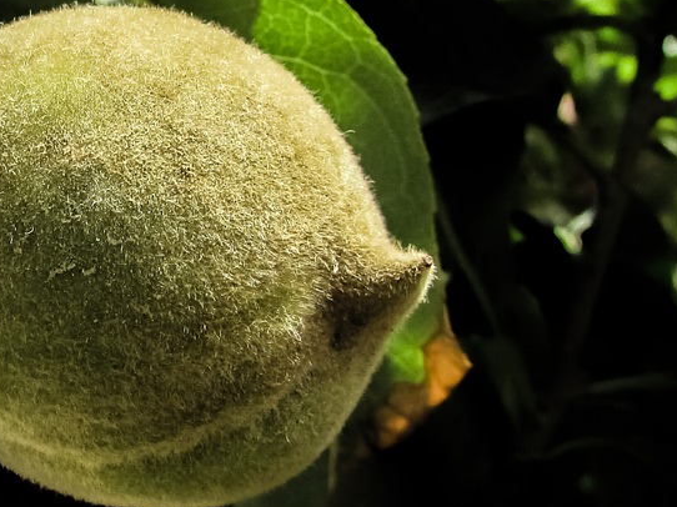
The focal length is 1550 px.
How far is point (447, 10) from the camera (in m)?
0.199
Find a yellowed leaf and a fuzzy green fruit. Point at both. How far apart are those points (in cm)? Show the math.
Yellowed leaf: pixel (426, 391), depth ≈ 16.7 cm
Fuzzy green fruit: pixel (135, 256), depth ≈ 12.4 cm
Gap in the image plane ≈ 3.4 cm
Depth gap = 16.7 - 12.4 = 4.3 cm
Total distance = sqrt(gap in the image plane^2 + depth gap^2) = sqrt(3.4^2 + 4.3^2) = 5.5 cm
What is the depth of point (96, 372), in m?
0.124
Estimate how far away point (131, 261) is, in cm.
12.4
